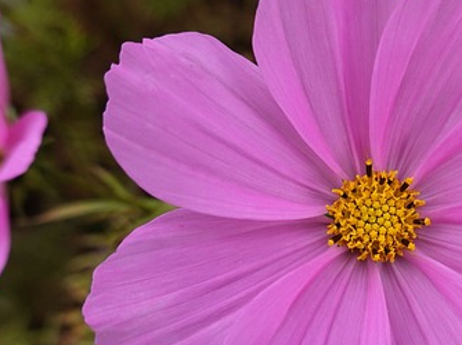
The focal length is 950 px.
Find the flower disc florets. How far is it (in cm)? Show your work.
Position in the image: (375, 215)
Opposite edges: (328, 233), (421, 199)
Size in pixels = √((421 − 328)² + (233 − 199)²) = 99 px
Physical size ≈ 1.4 cm
Distance from the camera = focal length × physical size ÷ size in pixels = 950 × 1.4 ÷ 99 = 13.4 cm
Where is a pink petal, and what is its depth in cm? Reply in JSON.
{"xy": [325, 47], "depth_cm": 12.4}
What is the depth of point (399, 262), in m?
0.14
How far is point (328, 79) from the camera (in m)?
0.13
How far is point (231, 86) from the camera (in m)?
0.12
